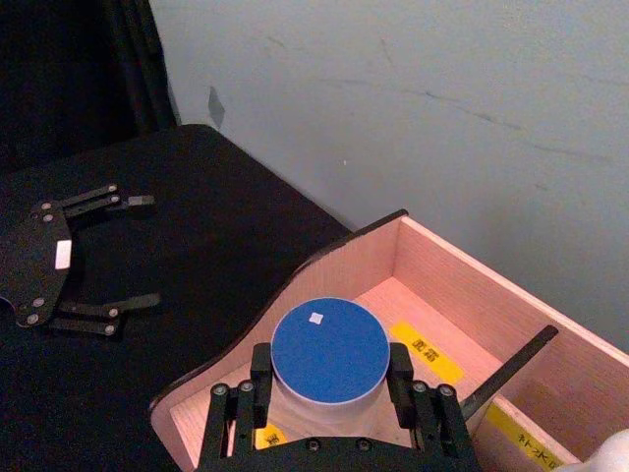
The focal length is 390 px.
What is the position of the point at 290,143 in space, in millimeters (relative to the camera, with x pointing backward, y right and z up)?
(-516, -28, 124)

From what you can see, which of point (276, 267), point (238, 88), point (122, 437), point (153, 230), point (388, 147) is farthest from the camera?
point (238, 88)

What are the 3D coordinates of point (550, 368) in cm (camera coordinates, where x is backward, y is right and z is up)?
(-20.1, 12.5, -6.9)

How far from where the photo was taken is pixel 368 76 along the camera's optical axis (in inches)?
13.84

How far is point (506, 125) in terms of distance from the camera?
0.265 m

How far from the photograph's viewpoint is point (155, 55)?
0.768m

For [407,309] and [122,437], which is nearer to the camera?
[407,309]

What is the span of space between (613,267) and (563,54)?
0.450 ft

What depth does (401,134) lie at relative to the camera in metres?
0.349

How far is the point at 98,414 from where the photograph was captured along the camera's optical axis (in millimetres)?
300

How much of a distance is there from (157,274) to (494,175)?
342 mm

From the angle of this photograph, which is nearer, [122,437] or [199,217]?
[122,437]

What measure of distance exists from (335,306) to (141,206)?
17.6 cm

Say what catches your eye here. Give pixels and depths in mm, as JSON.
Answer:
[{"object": "box", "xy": [324, 270], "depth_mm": 235}, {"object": "blue lid", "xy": [327, 351], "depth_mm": 152}]

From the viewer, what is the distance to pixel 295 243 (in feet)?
1.483

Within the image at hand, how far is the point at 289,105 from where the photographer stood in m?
0.479

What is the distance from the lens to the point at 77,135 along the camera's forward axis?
0.759 meters

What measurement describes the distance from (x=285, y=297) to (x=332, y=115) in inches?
10.11
